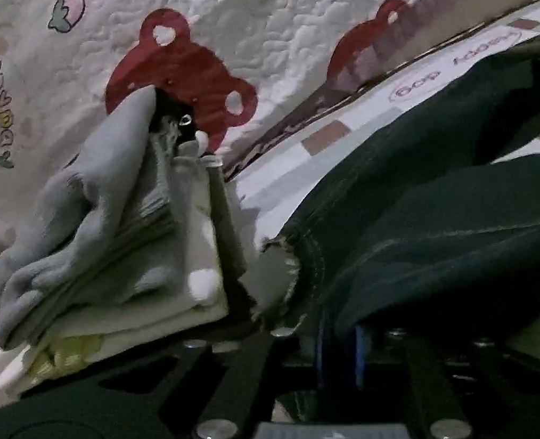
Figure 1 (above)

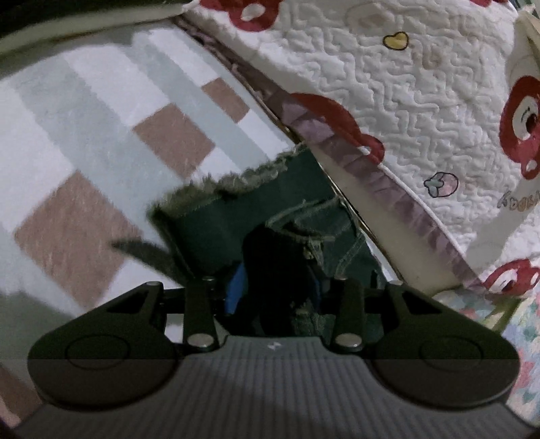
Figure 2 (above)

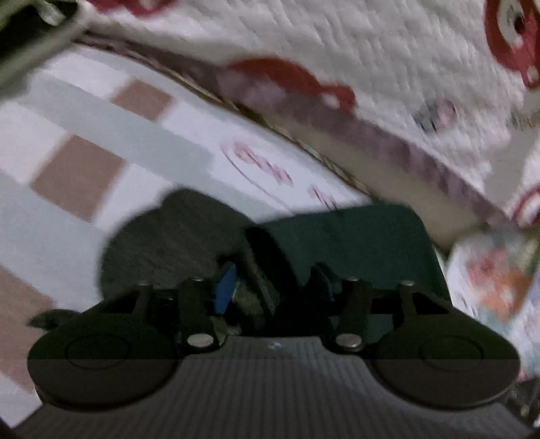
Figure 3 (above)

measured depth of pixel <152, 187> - 19 cm.
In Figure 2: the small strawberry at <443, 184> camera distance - 41 cm.
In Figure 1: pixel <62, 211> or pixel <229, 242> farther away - Pixel <229, 242>.
